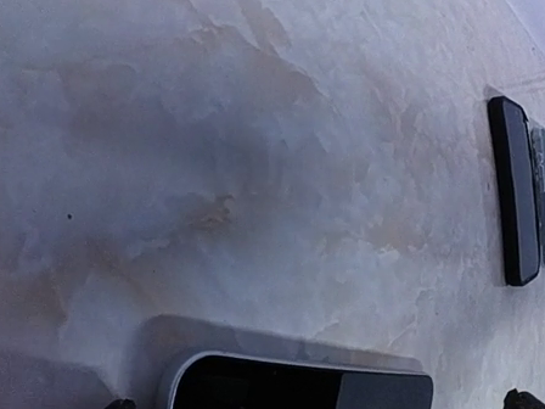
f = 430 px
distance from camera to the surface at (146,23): 0.11 m.
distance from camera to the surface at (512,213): 0.29 m.
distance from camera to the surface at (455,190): 0.24 m.
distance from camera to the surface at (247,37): 0.14 m.
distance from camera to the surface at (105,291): 0.10 m.
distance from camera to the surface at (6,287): 0.08 m.
